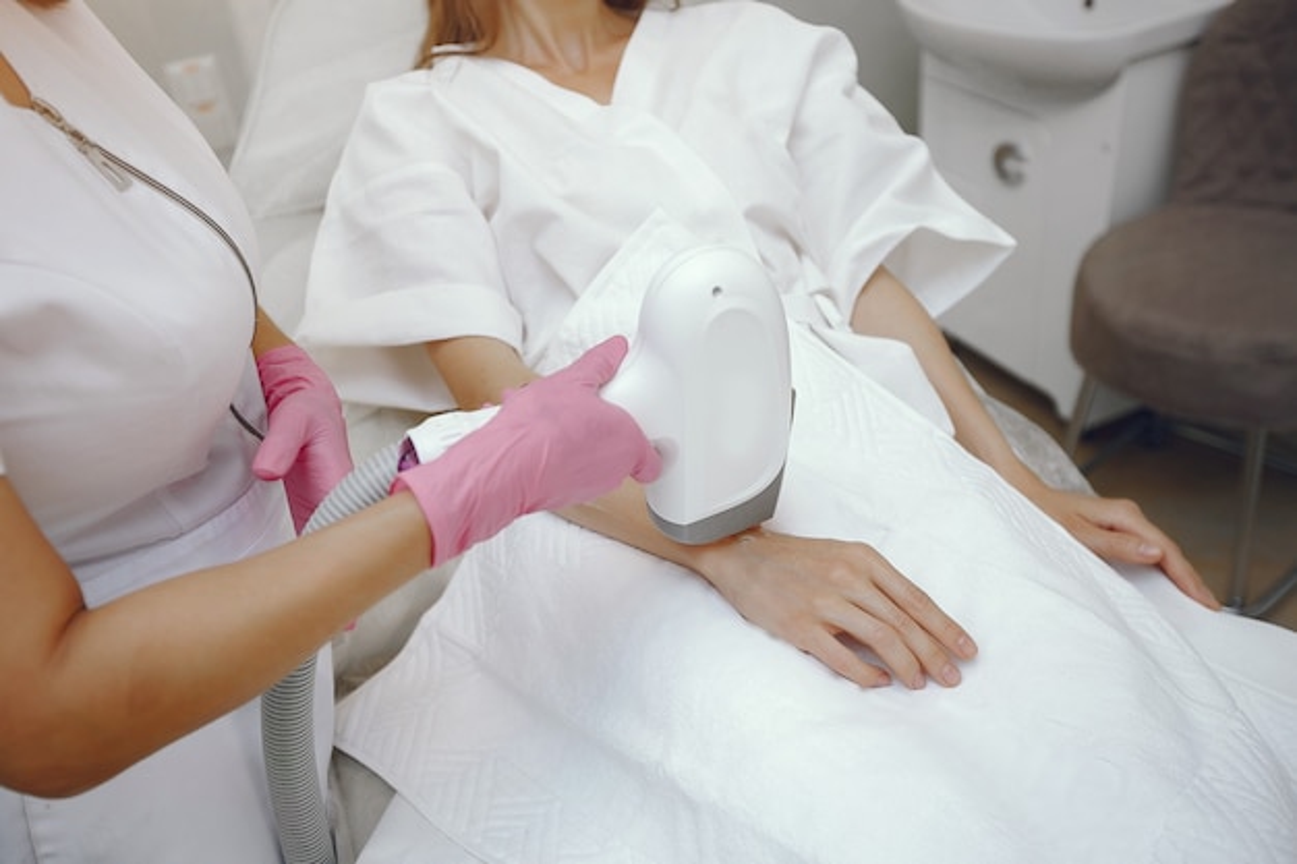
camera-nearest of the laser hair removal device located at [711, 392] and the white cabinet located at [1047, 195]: laser hair removal device
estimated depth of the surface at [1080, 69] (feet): 7.2
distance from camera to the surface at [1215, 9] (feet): 7.3
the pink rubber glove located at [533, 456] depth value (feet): 3.5
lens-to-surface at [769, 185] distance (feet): 5.4
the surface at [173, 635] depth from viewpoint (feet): 3.2
